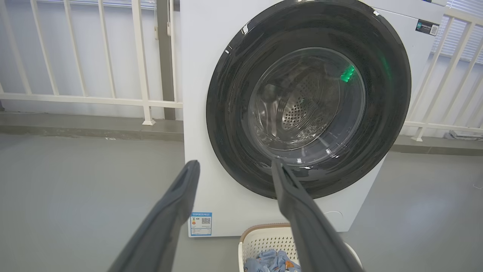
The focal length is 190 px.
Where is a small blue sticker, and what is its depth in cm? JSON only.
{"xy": [200, 219], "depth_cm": 54.6}
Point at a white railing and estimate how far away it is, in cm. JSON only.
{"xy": [145, 102], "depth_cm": 110.2}
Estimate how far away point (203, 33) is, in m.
0.35
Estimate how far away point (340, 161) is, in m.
0.48
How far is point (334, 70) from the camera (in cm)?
42.3
